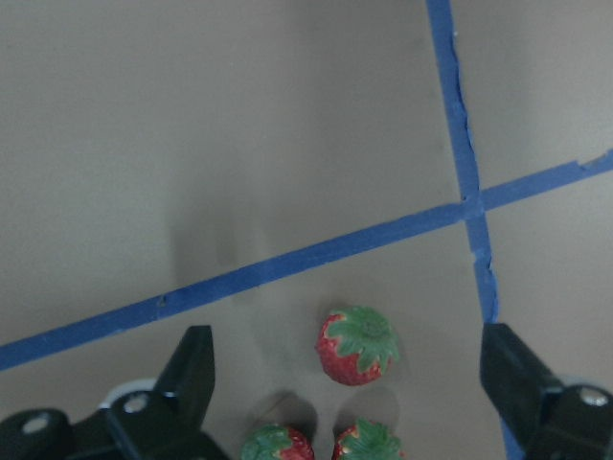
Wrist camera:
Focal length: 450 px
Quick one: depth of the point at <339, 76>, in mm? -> Looks like 173 millimeters.
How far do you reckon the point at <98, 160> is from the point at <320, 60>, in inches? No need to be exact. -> It comes to 4 inches.
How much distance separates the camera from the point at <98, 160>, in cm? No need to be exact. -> About 16 centimeters.
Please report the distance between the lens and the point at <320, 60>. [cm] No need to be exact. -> Its depth is about 17 centimeters.
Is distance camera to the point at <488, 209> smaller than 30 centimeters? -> Yes.
